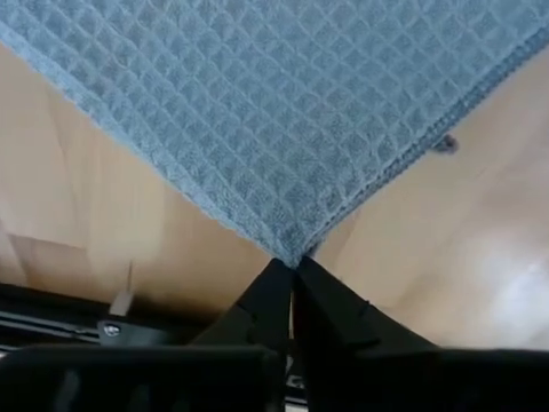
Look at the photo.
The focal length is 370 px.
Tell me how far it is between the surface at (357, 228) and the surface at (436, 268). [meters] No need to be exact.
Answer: 0.05 meters
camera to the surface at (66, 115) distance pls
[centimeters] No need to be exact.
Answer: 15 centimeters
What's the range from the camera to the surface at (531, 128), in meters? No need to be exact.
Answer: 0.15 meters
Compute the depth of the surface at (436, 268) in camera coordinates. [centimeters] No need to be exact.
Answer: 20 centimeters
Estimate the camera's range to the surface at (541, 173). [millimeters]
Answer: 159 millimeters
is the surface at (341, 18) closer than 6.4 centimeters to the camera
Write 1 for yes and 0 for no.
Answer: 0
